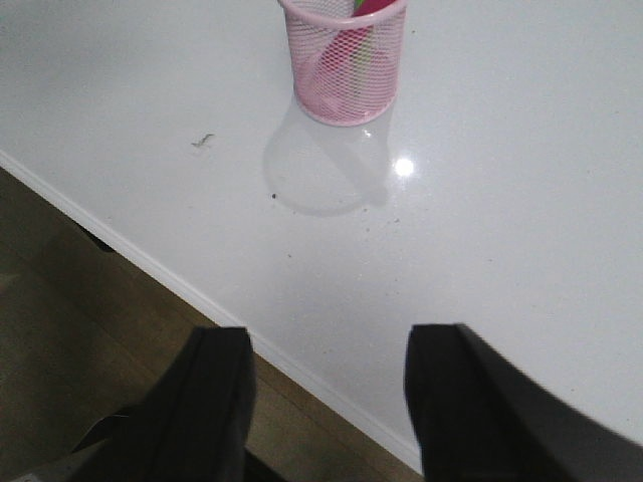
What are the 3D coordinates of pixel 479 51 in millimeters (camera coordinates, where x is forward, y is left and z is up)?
(398, -129, 142)

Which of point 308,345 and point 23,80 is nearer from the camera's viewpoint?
point 308,345

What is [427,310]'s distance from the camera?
308 mm

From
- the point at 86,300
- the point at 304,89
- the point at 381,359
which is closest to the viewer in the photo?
the point at 381,359

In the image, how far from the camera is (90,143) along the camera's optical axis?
38.2cm

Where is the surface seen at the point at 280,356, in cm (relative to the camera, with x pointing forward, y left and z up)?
(30.0, 2.3, -7.7)

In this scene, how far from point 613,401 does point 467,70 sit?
252mm

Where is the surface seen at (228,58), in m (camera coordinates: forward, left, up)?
(0.413, 0.075, 0.142)

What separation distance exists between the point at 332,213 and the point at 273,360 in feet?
0.350

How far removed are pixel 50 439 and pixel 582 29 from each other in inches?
45.46

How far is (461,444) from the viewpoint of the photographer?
79 millimetres

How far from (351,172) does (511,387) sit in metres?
0.281

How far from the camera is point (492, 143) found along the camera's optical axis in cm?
35.9

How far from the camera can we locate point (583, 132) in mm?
359

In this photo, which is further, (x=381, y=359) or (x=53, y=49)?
(x=53, y=49)

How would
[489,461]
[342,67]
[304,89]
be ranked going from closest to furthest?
[489,461] < [342,67] < [304,89]

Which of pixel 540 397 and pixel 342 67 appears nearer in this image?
pixel 540 397

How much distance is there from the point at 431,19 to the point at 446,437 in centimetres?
40.2

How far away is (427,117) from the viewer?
0.373 meters

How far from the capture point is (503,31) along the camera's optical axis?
0.406 metres

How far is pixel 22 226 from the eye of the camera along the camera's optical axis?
4.135 ft

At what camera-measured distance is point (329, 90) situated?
0.344 metres

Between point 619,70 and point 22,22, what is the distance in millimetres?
505
